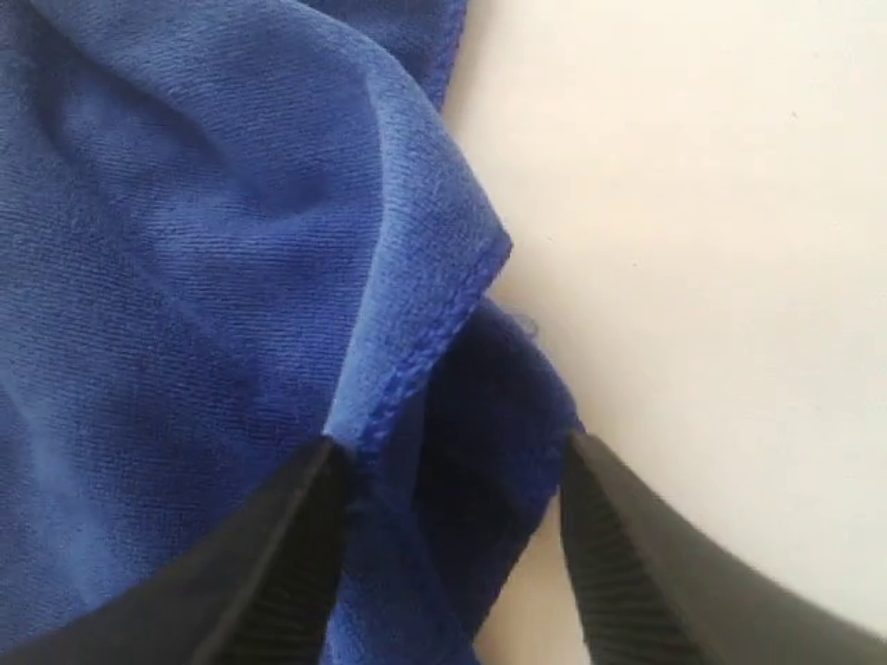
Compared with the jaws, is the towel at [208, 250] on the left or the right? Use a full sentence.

To grasp the towel at [208, 250], the jaws have to slide left.

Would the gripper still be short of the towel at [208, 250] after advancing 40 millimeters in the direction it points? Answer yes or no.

Yes.

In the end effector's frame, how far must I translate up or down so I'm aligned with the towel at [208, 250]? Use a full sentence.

The up/down move of the end effector in its own frame that lines it up with the towel at [208, 250] is 28 millimeters up.

